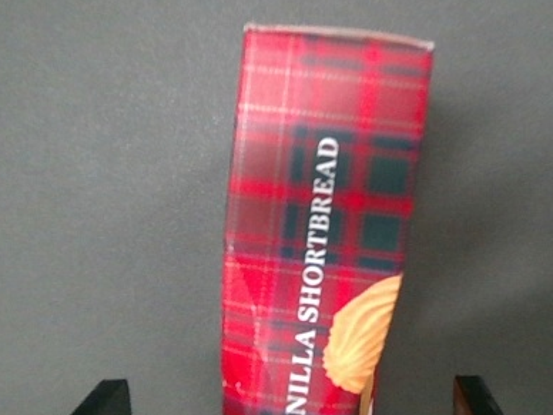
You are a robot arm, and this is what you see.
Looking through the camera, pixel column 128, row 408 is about 6.1 in away.
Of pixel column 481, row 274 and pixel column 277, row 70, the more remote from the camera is pixel column 481, row 274.
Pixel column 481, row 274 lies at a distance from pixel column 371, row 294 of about 4.4 in.
